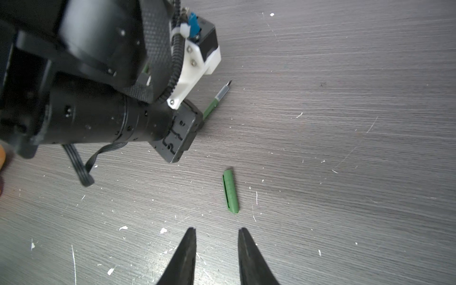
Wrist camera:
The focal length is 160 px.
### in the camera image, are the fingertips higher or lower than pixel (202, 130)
lower

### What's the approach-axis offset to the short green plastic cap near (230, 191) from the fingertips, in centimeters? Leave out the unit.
12.0

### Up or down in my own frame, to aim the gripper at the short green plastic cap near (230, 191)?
down

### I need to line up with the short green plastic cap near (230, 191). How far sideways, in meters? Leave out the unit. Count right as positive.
0.014

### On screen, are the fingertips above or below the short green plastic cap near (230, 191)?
below

